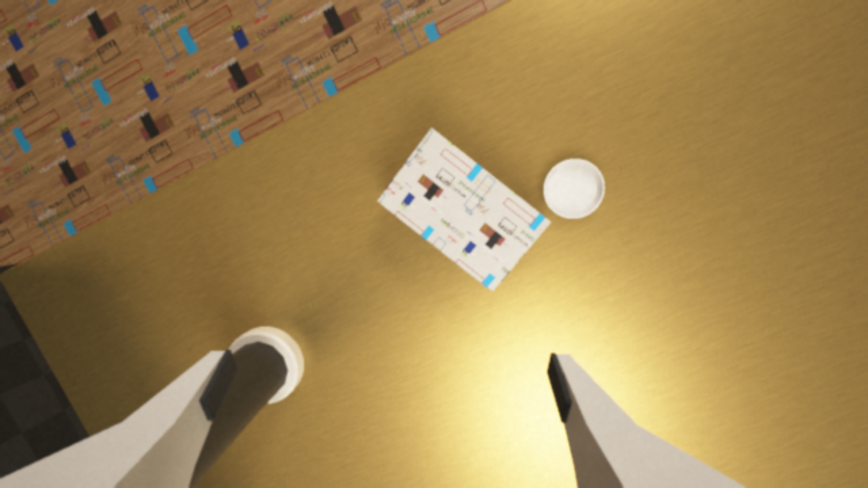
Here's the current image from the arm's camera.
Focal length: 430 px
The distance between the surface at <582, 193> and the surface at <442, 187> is 15cm.
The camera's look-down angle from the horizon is 80°.
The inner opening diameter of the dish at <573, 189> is 6cm.
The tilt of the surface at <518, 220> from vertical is 90°.
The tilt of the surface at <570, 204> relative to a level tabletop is 1°.
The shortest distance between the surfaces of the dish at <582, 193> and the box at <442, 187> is 1cm.
